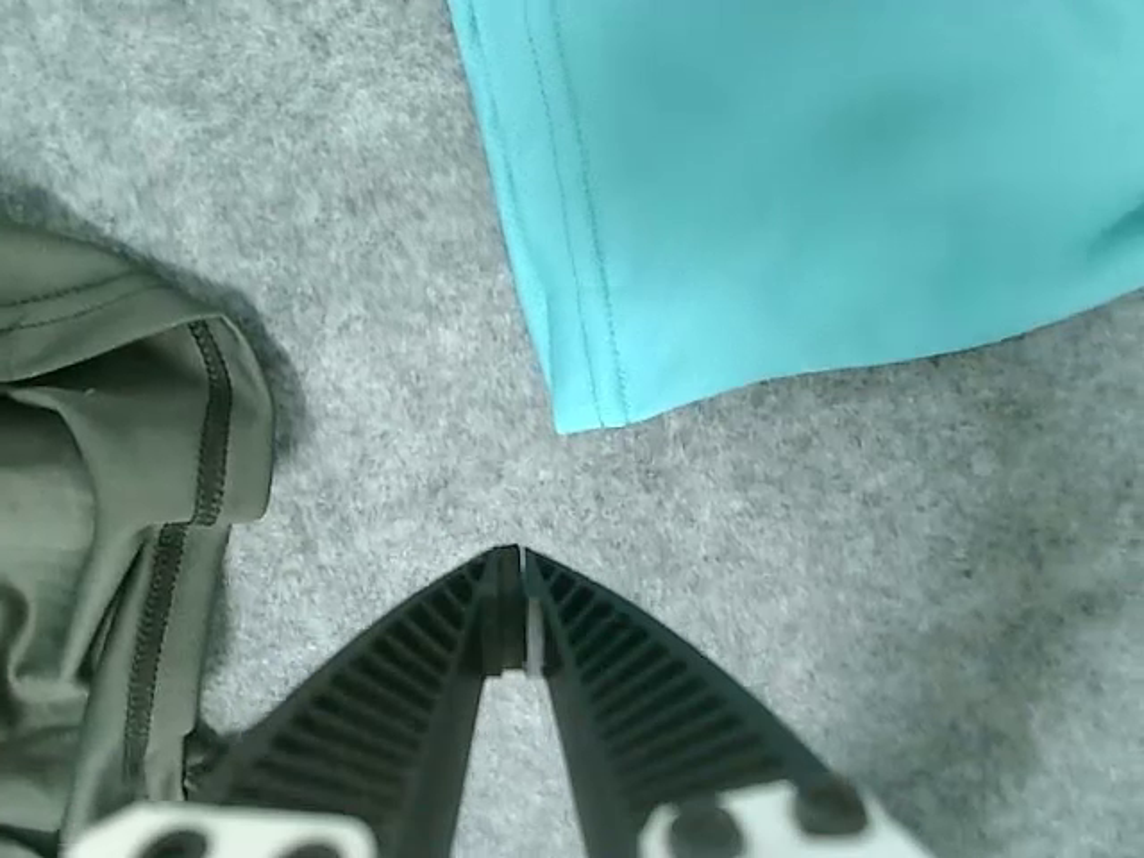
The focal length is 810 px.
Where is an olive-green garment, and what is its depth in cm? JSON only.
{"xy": [133, 392], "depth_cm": 20.7}
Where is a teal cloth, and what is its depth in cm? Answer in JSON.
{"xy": [753, 188], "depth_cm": 20.1}
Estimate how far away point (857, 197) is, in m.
0.201
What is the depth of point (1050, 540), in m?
0.225
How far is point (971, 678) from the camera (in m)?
0.238
